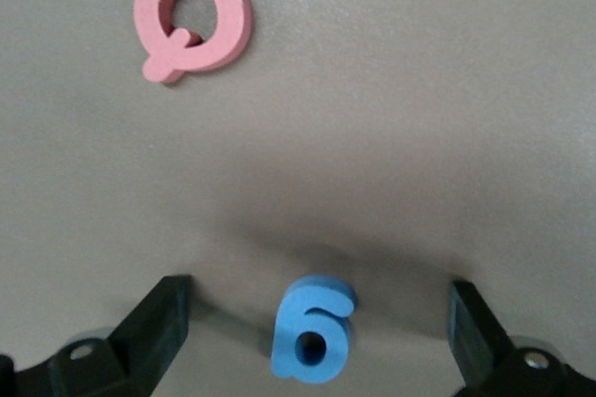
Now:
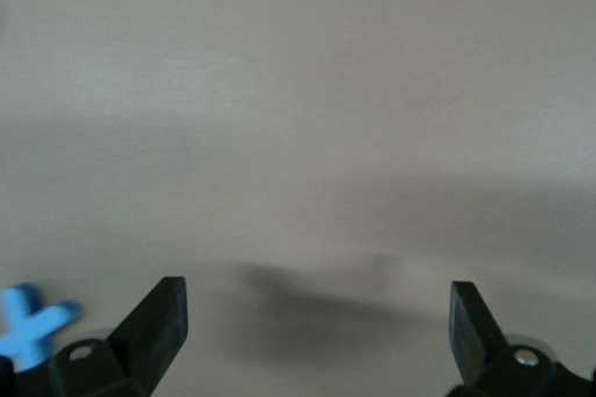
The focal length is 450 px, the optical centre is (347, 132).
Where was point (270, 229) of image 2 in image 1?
out of view
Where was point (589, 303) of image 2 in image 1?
out of view
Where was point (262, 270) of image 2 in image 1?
out of view
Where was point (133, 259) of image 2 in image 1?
out of view
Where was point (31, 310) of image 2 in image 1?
out of view
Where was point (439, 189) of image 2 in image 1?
out of view
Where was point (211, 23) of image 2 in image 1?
out of view
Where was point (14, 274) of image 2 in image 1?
out of view
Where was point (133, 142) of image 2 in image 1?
out of view
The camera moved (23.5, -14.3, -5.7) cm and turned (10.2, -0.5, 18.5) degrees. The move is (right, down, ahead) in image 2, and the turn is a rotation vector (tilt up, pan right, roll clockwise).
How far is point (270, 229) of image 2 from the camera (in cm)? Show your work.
Match in image 1: out of view, so can't triangulate
Depth by eye ≈ 18.5 cm
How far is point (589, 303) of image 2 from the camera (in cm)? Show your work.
Match in image 1: out of view, so can't triangulate
Depth by eye ≈ 17.8 cm
